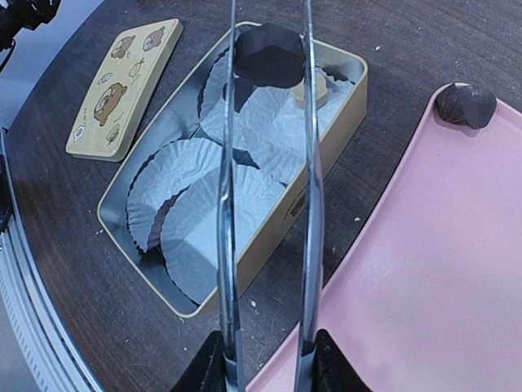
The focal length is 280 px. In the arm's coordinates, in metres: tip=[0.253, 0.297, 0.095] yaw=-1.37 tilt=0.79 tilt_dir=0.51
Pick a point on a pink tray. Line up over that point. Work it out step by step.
Pink tray: pixel (421, 302)
Spot straight below the gripper: (306, 317)
Error right in the image: about 0.075 m
Error up in the image: about 0.003 m
Image right, in the arm's axes = (cos(yaw), sin(yaw)) = (cos(-1.37), sin(-1.37)) = (0.199, -0.980)
Image up, in the arm's axes = (-sin(yaw), cos(yaw)) = (0.980, 0.199)
Move = error right * image right + error up * image up = 0.075 * (0.199, -0.980) + 0.003 * (0.980, 0.199) = (0.018, -0.073) m
New position = tip + move = (0.253, 0.297) + (0.018, -0.073) = (0.271, 0.224) m
Distance to move = sqrt(0.018^2 + (-0.073)^2) = 0.075 m
Lined up before moving (within 0.02 m)? 0.075 >= 0.02, so no
